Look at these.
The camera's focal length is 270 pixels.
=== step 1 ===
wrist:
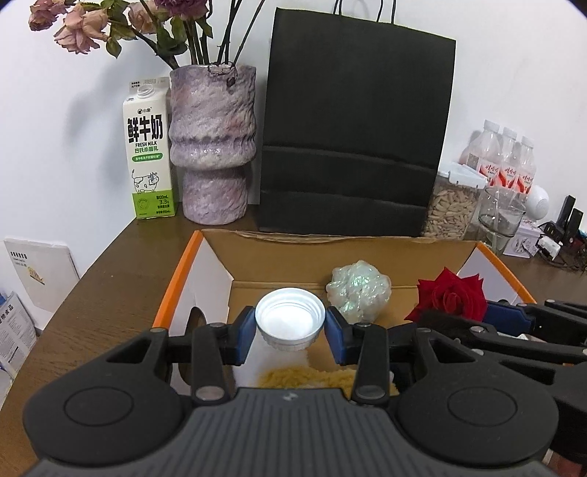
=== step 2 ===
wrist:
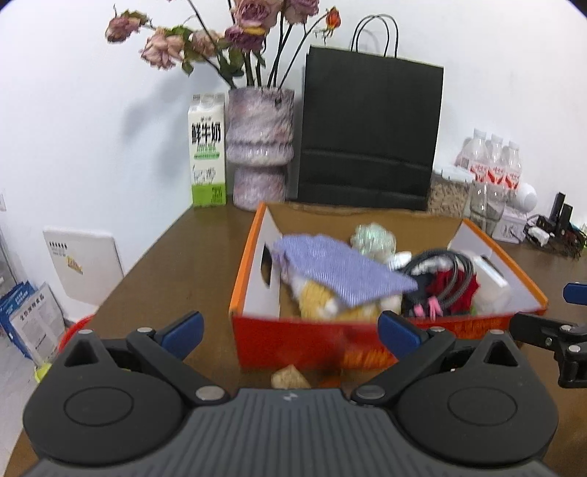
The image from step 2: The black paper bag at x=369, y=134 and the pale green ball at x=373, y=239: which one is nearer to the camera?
Should be the pale green ball.
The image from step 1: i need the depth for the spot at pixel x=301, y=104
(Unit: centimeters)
Close to 33 cm.
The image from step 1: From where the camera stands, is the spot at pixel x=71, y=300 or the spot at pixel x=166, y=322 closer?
The spot at pixel x=166, y=322 sits closer.
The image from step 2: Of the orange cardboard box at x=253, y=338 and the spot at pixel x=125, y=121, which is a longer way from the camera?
That would be the spot at pixel x=125, y=121.
